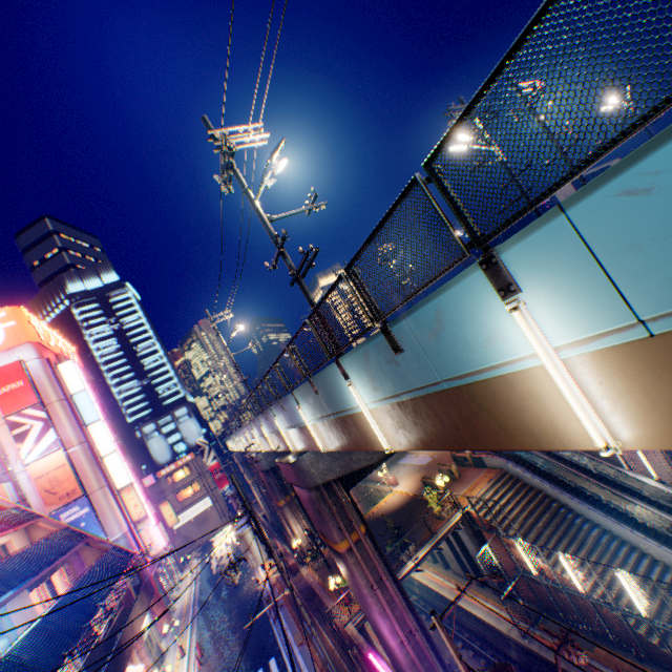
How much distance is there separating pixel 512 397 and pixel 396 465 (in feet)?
110

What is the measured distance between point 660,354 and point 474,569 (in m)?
26.8

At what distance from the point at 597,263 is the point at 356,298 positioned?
12.2ft

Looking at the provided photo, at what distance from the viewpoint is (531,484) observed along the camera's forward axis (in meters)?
21.7

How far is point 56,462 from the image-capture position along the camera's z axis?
95.0 ft

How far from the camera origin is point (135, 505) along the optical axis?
32.1 metres

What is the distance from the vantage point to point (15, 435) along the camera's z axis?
28594mm

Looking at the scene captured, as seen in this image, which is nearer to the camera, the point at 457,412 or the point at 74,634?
the point at 457,412

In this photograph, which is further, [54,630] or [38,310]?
[38,310]

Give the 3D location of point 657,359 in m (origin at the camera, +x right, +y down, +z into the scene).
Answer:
(2.86, 0.21, 2.98)

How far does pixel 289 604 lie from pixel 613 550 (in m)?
19.5

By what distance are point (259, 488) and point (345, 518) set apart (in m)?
36.2

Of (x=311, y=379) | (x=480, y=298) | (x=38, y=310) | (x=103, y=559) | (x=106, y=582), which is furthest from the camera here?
(x=38, y=310)

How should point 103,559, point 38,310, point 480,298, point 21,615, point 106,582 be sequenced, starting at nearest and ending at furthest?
point 480,298, point 21,615, point 106,582, point 103,559, point 38,310

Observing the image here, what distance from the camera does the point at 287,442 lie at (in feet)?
58.5

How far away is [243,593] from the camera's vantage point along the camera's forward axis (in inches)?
1107

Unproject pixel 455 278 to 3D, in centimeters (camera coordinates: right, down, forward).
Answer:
(154, -74, 436)

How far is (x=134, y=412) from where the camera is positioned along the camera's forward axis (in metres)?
78.7

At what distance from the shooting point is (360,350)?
7156mm

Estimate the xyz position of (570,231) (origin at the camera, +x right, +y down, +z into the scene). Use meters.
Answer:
(2.15, -0.96, 3.08)

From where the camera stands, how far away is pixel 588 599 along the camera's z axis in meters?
16.3

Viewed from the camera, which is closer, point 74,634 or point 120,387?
point 74,634

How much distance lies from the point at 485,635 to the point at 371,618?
10.6 meters
